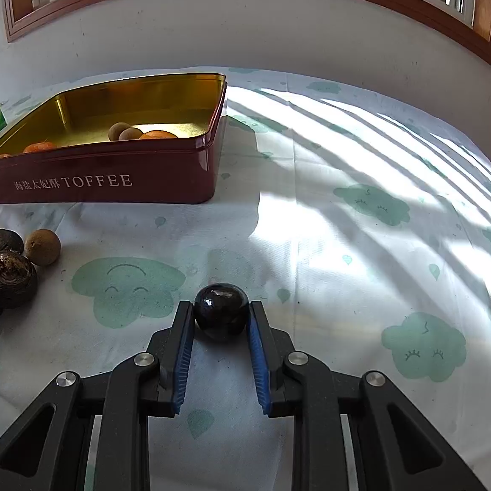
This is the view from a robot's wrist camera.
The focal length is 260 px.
**Taking x to grow rightward, would the offset dx = x_object - x_centre for the dark wrinkled fruit at (10,276) be positive or negative?
1: positive
2: negative**
2

**Which appears later when sweeping across the photo from right to left, the smooth dark fruit at (222,304) or the dark wrinkled fruit at (10,276)?
1: the smooth dark fruit
2: the dark wrinkled fruit**
2

